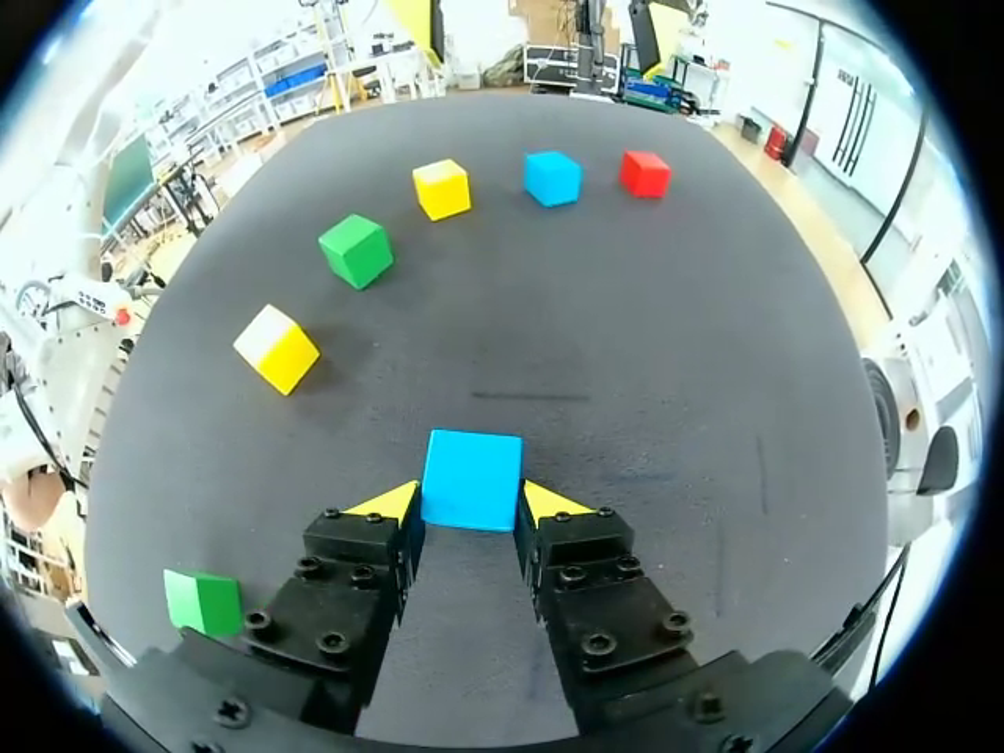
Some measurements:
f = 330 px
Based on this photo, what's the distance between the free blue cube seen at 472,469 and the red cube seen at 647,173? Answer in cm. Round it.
My estimate is 25 cm.

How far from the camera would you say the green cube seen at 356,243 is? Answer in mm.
The depth is 166 mm.

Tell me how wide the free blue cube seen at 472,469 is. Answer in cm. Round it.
3 cm or so.

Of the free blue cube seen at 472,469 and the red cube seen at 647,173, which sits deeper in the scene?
Farther: the red cube

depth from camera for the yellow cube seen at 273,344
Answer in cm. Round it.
It's 14 cm away.

